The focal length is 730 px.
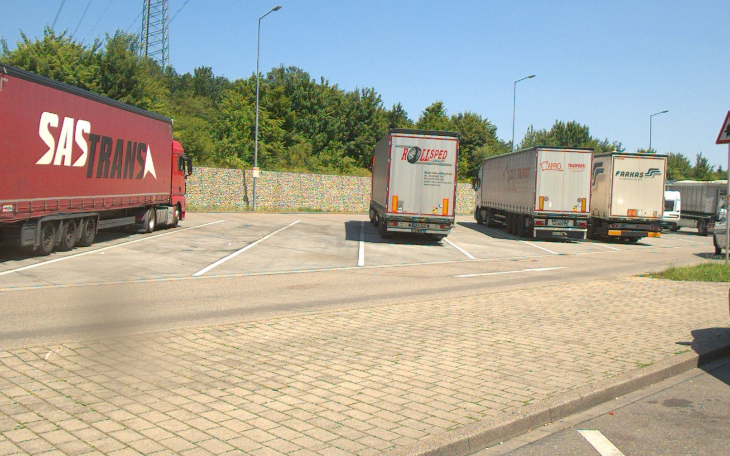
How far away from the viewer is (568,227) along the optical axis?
32.2 m

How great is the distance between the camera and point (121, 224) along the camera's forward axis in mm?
22922

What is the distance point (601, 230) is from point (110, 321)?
28987 mm

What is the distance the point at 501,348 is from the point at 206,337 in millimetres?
3013

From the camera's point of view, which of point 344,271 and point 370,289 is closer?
point 370,289

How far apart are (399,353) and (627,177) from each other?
28.5m

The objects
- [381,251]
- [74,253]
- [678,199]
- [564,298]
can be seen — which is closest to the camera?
[564,298]

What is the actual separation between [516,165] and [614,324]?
27.3 meters

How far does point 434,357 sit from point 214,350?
6.80 feet

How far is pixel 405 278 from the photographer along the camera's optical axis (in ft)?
50.7

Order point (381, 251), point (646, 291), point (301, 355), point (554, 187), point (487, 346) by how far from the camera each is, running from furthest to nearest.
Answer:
point (554, 187), point (381, 251), point (646, 291), point (487, 346), point (301, 355)

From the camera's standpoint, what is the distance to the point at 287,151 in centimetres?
5512

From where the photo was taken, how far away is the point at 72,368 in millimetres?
6074

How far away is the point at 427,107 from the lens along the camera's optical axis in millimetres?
70277

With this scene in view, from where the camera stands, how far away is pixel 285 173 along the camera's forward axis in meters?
50.9

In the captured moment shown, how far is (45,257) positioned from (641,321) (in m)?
13.7

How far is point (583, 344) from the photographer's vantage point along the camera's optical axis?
25.7 feet

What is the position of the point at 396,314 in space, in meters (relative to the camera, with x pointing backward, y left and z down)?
(-9.38, -0.40, 1.06)

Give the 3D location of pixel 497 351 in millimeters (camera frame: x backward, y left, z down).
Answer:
(-7291, -1324, 1170)

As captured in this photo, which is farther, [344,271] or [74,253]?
[74,253]

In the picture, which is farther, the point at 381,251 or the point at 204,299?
the point at 381,251

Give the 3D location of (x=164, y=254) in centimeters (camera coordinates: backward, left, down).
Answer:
(-1942, 530, 66)

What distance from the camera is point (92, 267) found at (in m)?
16.1
